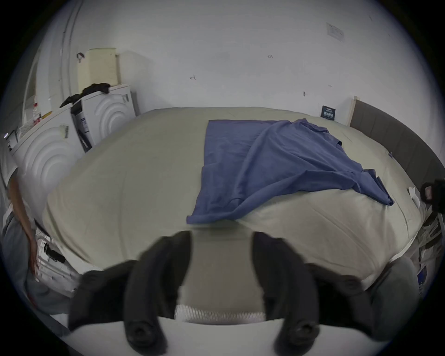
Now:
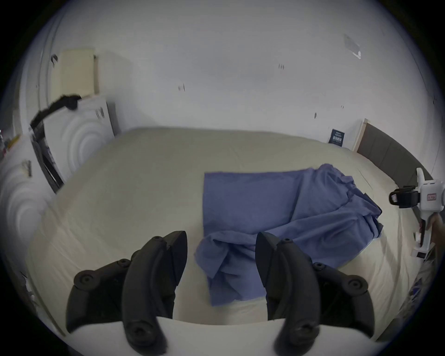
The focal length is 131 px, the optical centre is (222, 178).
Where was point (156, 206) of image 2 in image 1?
[178, 135]
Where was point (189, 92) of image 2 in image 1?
[198, 80]
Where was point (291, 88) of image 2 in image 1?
[280, 72]
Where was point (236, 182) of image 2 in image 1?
[230, 124]
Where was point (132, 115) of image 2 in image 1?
[151, 100]
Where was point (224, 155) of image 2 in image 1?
[224, 116]
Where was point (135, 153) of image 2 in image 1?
[159, 120]
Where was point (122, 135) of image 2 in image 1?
[141, 115]
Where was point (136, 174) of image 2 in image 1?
[163, 127]
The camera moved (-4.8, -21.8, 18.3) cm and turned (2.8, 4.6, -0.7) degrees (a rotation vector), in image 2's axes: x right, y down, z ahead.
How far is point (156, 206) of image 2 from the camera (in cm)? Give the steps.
In image 1: (178, 135)
Lens distortion: too large to triangulate
Estimated depth: about 29.2 cm
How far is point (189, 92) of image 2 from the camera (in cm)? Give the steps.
In image 1: (198, 80)
Lens distortion: too large to triangulate
Estimated depth: about 73.9 cm
